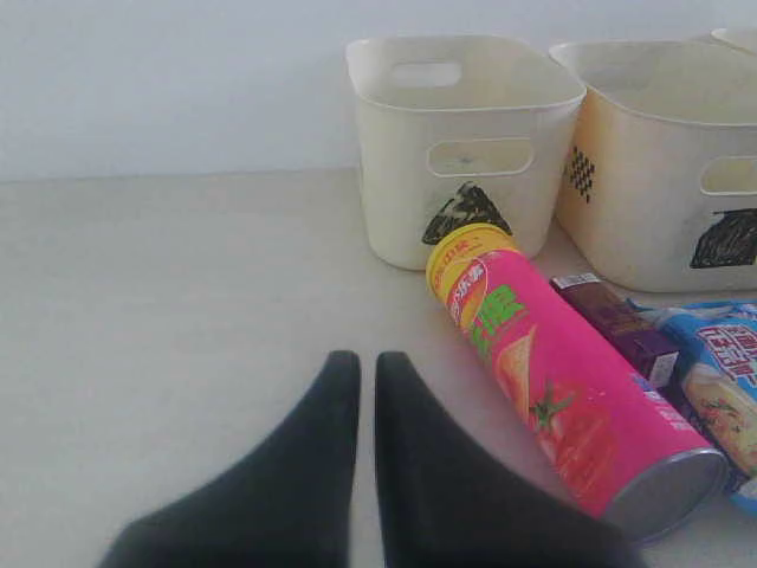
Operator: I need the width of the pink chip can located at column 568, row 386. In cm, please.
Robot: I'd estimate 6.2 cm.
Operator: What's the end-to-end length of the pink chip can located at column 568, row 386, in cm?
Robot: About 22.1 cm.
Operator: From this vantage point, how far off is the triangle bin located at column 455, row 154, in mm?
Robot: 470 mm from the camera.
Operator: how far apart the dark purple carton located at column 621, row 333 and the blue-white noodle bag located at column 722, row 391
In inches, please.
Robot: It comes to 2.2 in.
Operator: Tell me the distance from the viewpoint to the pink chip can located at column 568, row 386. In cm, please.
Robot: 30.3 cm or so.
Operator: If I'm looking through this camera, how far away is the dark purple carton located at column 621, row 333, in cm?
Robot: Close to 33.1 cm.
